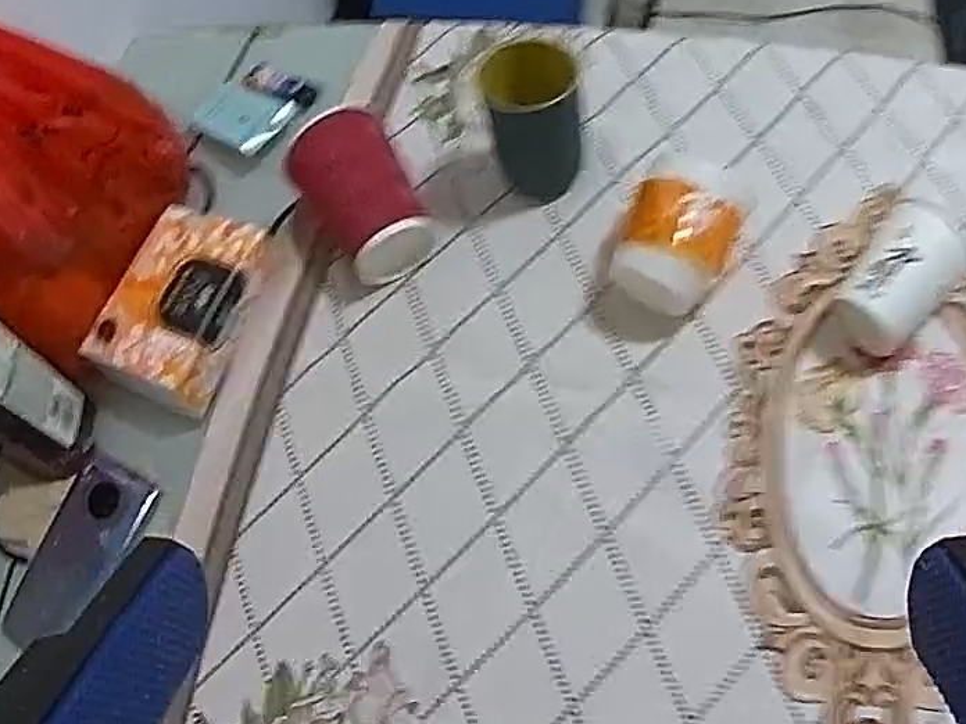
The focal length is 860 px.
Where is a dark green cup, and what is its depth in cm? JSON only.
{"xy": [533, 117], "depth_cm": 54.1}
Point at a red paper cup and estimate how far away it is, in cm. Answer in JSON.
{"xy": [357, 193], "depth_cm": 55.3}
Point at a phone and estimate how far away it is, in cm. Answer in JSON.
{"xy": [82, 554], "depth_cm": 49.6}
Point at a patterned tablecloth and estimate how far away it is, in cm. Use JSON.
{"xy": [551, 530], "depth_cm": 49.1}
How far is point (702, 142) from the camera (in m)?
0.630
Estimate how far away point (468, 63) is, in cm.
69.9
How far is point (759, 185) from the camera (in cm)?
60.6
